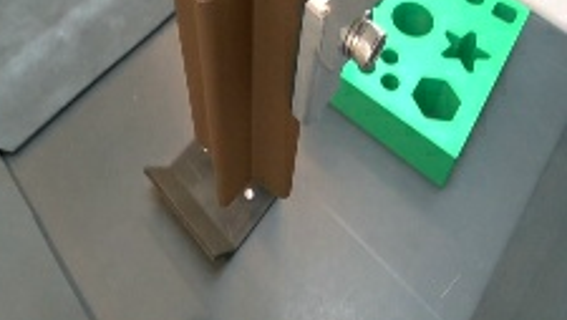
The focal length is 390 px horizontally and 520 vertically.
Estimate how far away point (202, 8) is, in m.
0.11
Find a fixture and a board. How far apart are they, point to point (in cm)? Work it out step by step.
Fixture: at (207, 205), depth ~ 46.1 cm
Board: at (429, 69), depth ~ 47.0 cm
Gap across the image ~ 29.2 cm
Depth gap = 47.0 - 46.1 = 0.9 cm
Straight-line distance = sqrt(gap across the image**2 + depth gap**2) = sqrt(29.2**2 + 0.9**2) = 29.2 cm
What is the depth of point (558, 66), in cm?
51.7
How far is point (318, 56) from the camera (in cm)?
10.9
